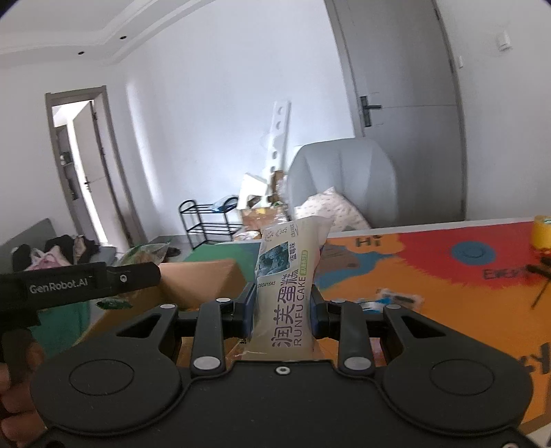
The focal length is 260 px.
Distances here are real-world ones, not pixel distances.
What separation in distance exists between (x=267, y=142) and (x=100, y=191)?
2.21 m

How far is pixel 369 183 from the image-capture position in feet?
3.32

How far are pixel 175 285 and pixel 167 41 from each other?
8.439 feet

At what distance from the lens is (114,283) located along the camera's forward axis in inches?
4.38

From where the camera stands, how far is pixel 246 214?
1940mm

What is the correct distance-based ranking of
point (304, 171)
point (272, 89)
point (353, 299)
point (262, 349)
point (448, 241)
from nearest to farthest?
point (262, 349), point (353, 299), point (448, 241), point (304, 171), point (272, 89)

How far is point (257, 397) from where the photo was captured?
1.80 inches

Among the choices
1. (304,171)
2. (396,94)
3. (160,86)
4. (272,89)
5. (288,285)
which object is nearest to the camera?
(288,285)

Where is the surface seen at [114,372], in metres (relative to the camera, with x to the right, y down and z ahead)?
(-0.040, 0.035, 0.044)

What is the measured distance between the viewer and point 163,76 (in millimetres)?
1988

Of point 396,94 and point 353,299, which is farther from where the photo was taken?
point 396,94

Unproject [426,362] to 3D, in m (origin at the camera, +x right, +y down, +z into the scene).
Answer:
(0.036, 0.034, 0.051)

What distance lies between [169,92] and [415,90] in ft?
7.01

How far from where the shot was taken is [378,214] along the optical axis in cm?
98.5

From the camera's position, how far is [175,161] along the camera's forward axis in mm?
2329

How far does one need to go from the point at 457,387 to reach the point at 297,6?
2.23m

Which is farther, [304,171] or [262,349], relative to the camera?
[304,171]

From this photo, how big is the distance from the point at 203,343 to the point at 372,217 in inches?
40.45

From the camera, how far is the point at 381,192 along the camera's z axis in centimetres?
96.5

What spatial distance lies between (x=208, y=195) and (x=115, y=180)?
1192 mm

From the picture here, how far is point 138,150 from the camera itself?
242.6 centimetres

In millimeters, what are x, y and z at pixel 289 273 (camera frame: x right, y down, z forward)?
(3, 25, 135)

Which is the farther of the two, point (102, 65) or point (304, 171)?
point (102, 65)
